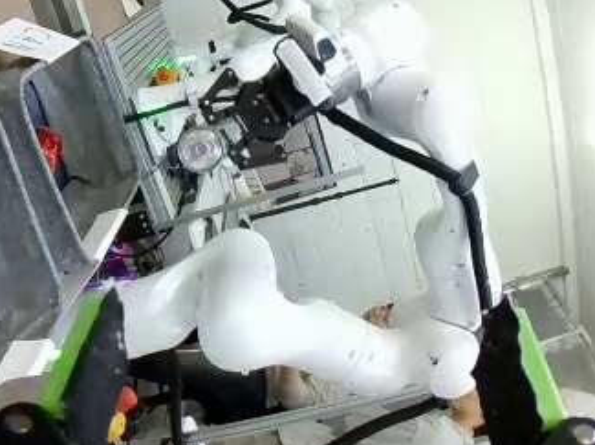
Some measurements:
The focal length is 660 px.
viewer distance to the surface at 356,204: 12.5 feet
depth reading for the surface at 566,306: 13.3 feet
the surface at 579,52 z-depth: 10.1 feet
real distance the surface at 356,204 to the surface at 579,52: 4.9 feet
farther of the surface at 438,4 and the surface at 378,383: the surface at 438,4
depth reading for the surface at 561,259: 13.3 feet
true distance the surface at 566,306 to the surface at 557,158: 3.3 feet
